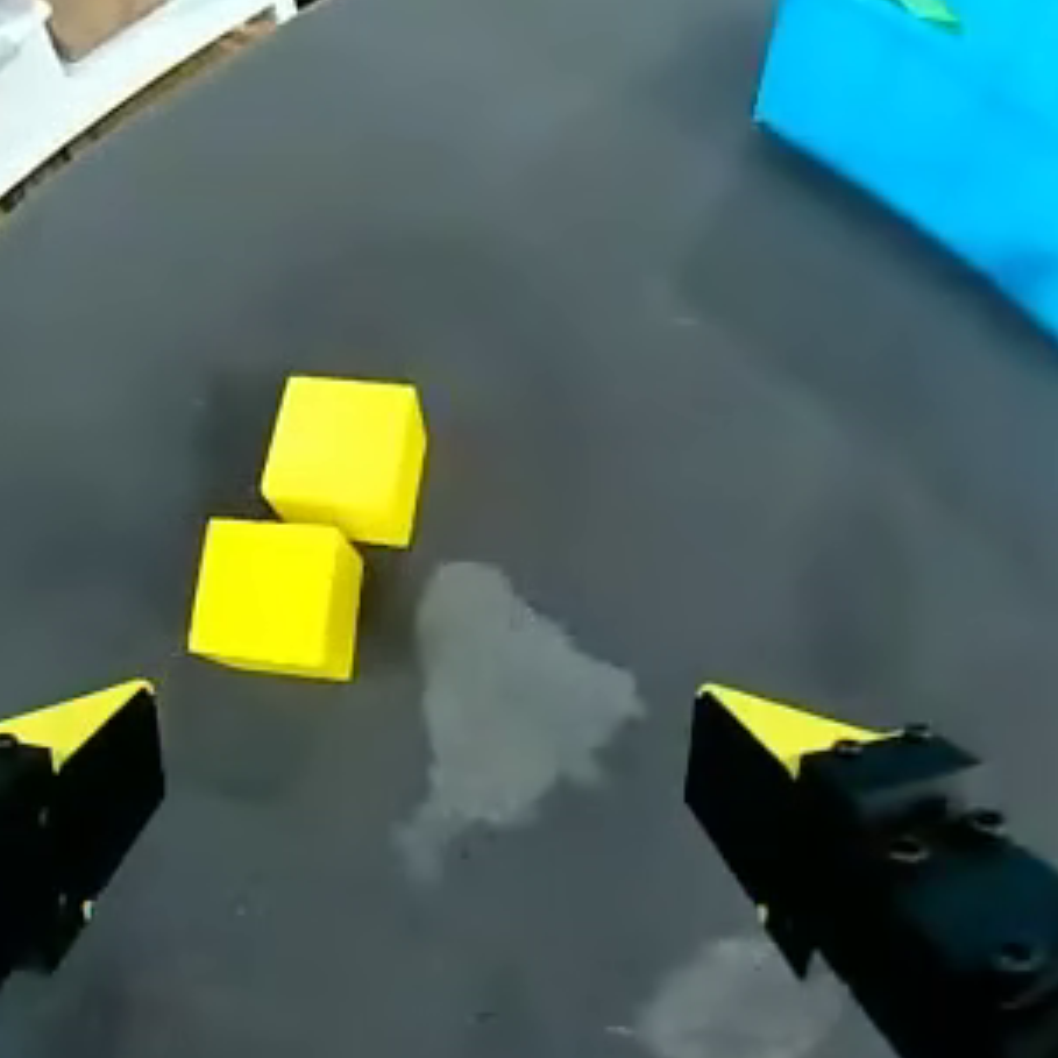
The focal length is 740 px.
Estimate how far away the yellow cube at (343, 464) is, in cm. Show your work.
Actual span ≈ 3.3 cm
Endpoints: (335, 525), (355, 383)
Span in pixels = √((355 - 335)² + (525 - 383)²) = 143 px
Depth = focal length · actual span / span in pixels = 740 · 3.3 / 143 = 17.1 cm
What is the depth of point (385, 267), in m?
0.221
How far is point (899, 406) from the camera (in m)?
0.182
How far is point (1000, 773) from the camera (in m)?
0.133
